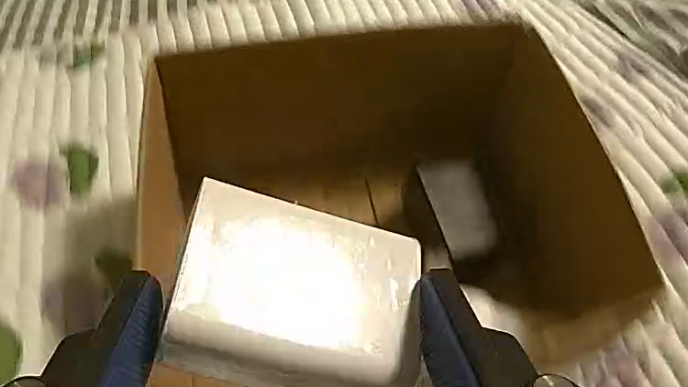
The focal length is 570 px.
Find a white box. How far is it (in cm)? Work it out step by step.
Position in the image: (290, 299)
Opposite edges: (179, 270), (417, 328)
Apparent size = sqrt((417 - 179)^2 + (328 - 270)^2) = 245 px
Real size ≈ 4.8 cm
Depth = focal length * real size / apparent size = 570 * 4.8 / 245 = 11.2 cm
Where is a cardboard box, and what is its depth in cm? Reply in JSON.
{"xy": [316, 121], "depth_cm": 34.7}
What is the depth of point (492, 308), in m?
0.292
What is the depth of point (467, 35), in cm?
31.3
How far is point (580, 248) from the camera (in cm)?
26.1
